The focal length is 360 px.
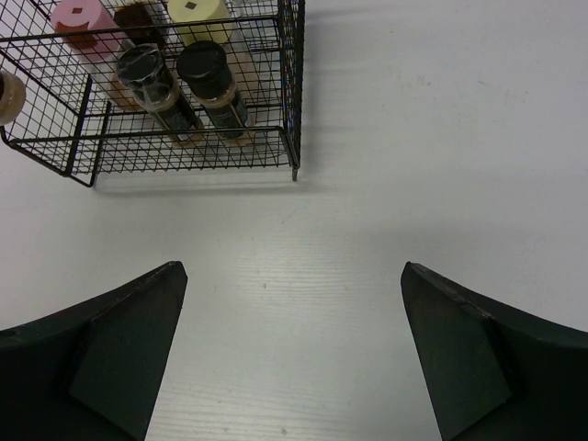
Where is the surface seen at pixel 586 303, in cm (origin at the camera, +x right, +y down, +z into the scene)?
(26.1, 7.5, 31.5)

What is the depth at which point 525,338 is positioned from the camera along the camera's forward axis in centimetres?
7.0

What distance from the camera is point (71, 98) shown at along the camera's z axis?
1.545ft

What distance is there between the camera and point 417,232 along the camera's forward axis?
1.167 feet

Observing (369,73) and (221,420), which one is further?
(369,73)

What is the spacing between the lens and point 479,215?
35.2 cm

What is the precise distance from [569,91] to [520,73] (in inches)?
1.98

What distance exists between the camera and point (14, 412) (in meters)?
0.063

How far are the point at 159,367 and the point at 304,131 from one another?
1.070 feet

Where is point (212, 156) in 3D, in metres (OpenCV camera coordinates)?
(-0.089, -0.071, 0.412)

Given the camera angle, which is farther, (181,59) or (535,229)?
(535,229)

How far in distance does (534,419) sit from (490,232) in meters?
0.315

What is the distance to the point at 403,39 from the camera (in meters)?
0.423

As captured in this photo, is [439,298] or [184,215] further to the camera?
[184,215]

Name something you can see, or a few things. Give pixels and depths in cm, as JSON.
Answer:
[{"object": "rack", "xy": [184, 156], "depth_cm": 41.8}]

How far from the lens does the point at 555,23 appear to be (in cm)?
40.0

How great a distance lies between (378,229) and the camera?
14.27 inches
